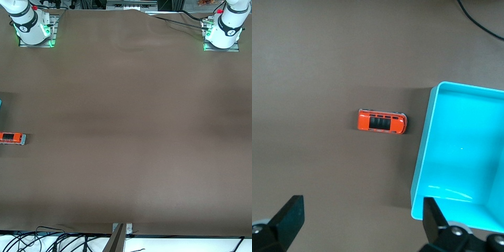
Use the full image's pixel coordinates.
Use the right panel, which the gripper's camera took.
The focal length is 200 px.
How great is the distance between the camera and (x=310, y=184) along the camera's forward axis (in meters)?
0.575

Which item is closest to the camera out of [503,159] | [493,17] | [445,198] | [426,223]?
[426,223]

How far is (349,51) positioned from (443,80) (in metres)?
0.249

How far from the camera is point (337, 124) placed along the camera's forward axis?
21.41 inches

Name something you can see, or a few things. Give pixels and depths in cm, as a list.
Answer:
- bus (382, 121): 48.5 cm
- box (422, 157): 45.2 cm

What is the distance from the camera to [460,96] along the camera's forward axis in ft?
1.703

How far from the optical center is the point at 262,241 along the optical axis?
9.7 centimetres

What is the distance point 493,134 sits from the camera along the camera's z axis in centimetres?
53.1

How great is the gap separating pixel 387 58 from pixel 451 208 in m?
0.425

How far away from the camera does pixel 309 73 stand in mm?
523

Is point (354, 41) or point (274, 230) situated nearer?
point (274, 230)

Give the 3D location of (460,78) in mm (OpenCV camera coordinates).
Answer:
(208, -119, 513)

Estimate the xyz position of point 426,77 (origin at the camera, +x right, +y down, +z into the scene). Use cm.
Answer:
(12.5, -12.2, 51.5)

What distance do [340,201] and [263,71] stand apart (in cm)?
40.9

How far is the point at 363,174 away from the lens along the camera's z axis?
0.565 metres

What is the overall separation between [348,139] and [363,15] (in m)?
0.314

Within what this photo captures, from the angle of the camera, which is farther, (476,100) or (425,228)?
(476,100)

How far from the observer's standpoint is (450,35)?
0.496 meters
